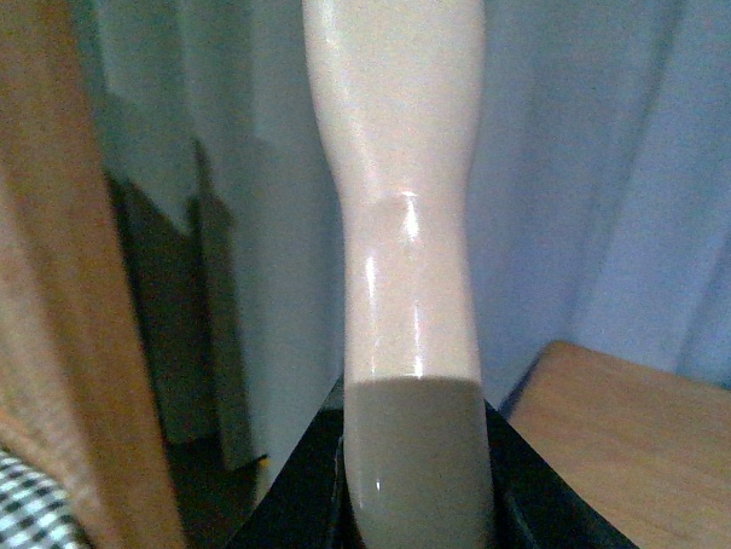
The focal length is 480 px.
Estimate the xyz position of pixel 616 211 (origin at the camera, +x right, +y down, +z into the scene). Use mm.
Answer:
(282, -71, 541)

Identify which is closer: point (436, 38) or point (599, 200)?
point (436, 38)

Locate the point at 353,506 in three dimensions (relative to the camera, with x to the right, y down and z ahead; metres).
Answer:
(-0.002, 0.034, 0.071)

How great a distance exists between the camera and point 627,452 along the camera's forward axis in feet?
1.541

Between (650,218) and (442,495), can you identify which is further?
(650,218)

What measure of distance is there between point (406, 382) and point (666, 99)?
0.535 metres

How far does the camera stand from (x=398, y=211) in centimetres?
8.3

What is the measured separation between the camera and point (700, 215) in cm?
50.5

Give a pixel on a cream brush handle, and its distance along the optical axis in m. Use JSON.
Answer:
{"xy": [402, 195], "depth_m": 0.084}

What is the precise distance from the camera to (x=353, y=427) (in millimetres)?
74

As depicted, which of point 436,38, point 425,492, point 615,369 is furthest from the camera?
point 615,369

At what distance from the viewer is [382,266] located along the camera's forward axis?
80mm

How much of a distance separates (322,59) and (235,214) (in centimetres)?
63.0

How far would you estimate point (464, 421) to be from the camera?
7.1 centimetres

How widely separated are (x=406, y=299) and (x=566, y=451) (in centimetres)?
46.8

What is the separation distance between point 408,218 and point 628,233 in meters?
0.548

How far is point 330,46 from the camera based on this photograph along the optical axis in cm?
9.5

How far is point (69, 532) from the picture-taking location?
37.7cm
